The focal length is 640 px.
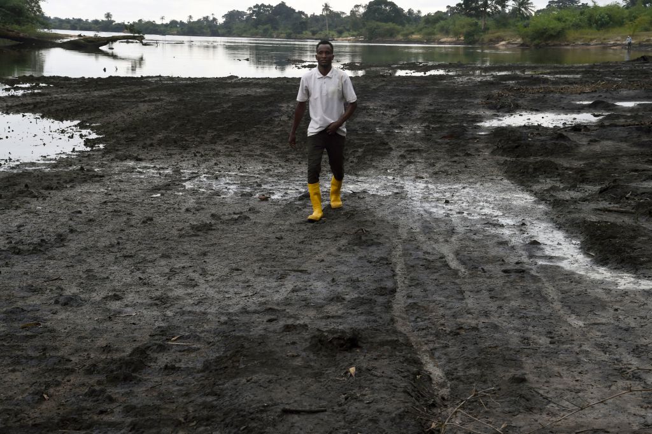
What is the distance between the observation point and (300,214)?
24.0 feet

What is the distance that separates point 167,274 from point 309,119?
9623mm

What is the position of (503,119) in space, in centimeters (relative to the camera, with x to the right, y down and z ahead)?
(393, -215, 1429)

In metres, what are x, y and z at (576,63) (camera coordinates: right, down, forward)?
(14.05, -8.59, 36.12)

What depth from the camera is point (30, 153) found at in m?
10.5

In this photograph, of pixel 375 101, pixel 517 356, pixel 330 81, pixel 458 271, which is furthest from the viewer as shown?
pixel 375 101

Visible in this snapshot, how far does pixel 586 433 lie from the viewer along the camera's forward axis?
311 cm

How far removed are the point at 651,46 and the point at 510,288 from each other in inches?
2395

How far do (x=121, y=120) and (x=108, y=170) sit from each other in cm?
498

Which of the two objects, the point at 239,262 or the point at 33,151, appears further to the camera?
the point at 33,151

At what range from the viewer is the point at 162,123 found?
537 inches

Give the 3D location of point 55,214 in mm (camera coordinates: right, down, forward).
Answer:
(-2983, -32, 7094)

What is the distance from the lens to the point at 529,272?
536 cm

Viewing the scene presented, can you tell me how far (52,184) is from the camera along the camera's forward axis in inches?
328

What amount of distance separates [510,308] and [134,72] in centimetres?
2976

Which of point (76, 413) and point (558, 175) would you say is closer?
point (76, 413)

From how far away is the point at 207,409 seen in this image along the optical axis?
3.36 m

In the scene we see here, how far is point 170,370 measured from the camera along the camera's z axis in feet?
12.4

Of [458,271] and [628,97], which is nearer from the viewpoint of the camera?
[458,271]

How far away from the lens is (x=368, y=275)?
536cm

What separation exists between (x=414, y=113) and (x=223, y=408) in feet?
42.1

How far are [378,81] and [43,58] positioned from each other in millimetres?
24115

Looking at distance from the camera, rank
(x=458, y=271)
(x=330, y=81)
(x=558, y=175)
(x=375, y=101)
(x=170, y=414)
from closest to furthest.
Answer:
(x=170, y=414), (x=458, y=271), (x=330, y=81), (x=558, y=175), (x=375, y=101)
